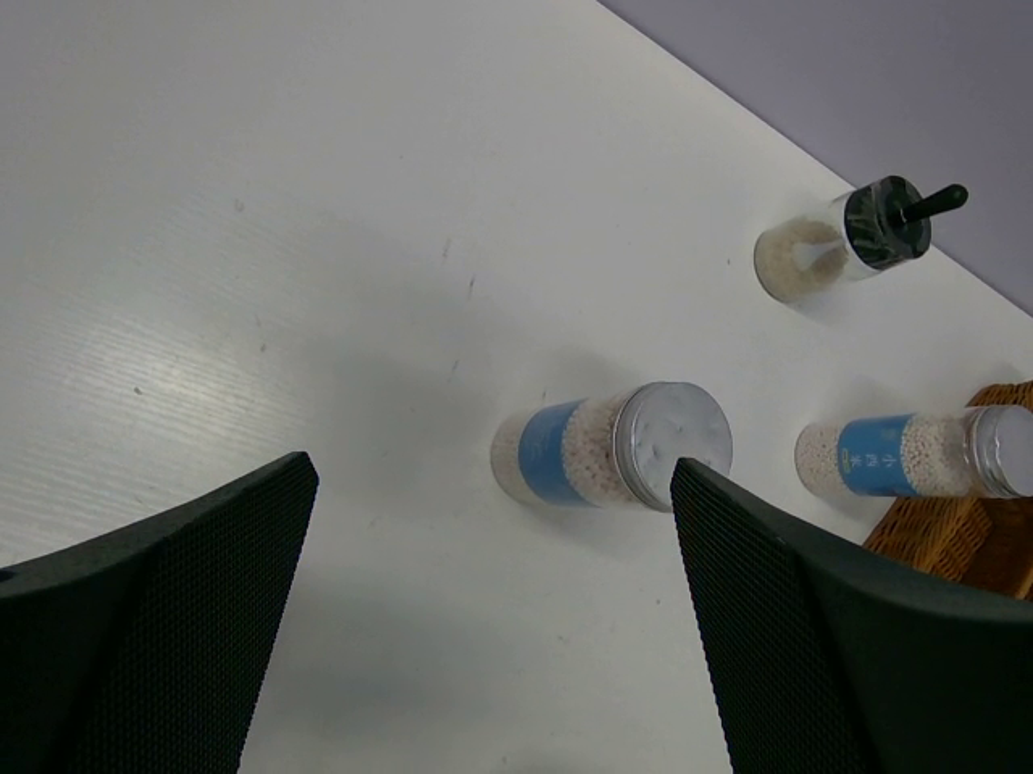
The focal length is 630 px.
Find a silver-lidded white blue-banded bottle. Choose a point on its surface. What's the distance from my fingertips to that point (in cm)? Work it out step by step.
Where the fingertips would meet: pixel (488, 466), depth ~ 14.9 cm
Silver-lidded white blue-banded bottle: pixel (593, 452), depth ~ 28.7 cm
Ahead = object depth - fingertip depth = 28.7 - 14.9 = 13.8 cm
Right of the fingertips ~ 4.2 cm
Down from the fingertips ~ 1.0 cm
Total distance = sqrt(ahead**2 + right**2 + down**2) = sqrt(13.8**2 + 4.2**2 + 1.0**2) = 14.5 cm
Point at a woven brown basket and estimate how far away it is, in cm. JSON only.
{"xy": [970, 540], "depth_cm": 55.6}
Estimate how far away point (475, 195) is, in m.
0.409
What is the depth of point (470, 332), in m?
0.395
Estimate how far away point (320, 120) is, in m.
0.372
